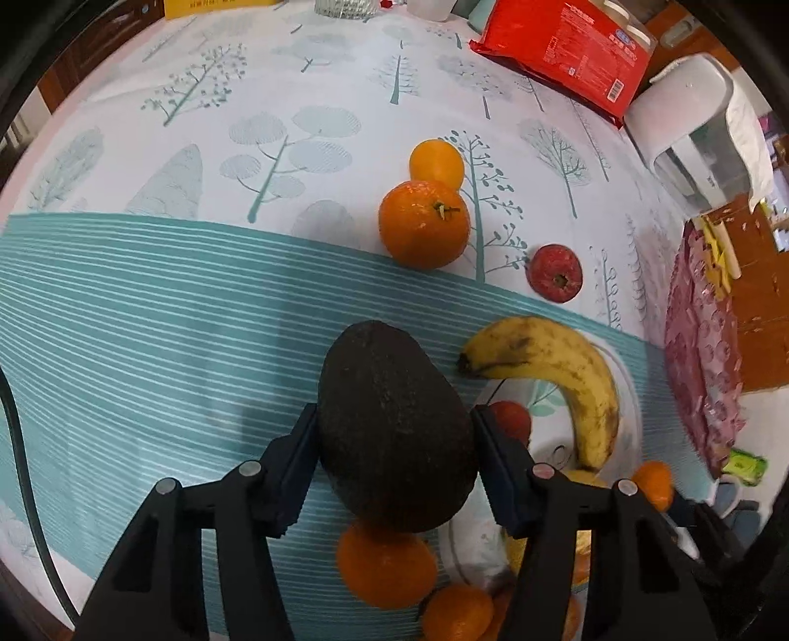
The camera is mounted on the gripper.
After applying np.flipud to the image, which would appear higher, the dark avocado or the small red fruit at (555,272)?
the dark avocado
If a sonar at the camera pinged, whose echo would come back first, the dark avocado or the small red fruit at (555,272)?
the dark avocado
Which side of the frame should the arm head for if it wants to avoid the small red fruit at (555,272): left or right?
left
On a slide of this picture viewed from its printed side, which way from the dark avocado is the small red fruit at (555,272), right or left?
right
